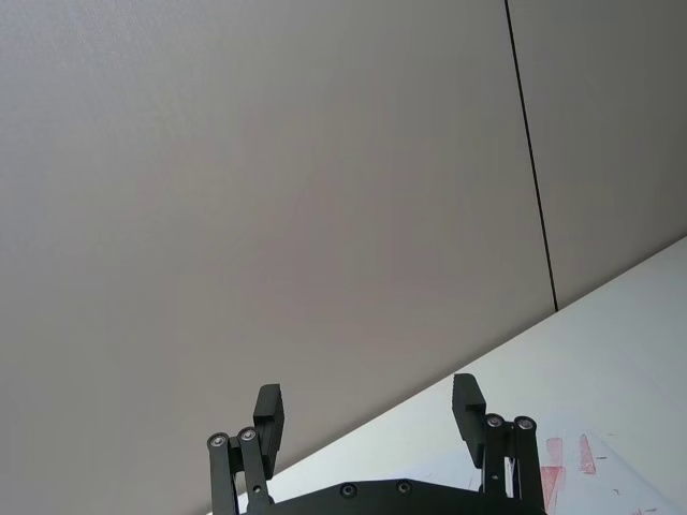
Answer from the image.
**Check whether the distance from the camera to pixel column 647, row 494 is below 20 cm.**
no

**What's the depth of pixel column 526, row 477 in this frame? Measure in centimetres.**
approximately 14.1 cm

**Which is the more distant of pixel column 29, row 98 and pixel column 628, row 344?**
pixel column 628, row 344

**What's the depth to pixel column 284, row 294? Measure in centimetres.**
approximately 40.2 cm

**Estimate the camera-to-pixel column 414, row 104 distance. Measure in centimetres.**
approximately 42.5 cm

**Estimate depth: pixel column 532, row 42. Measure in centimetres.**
approximately 46.8 cm

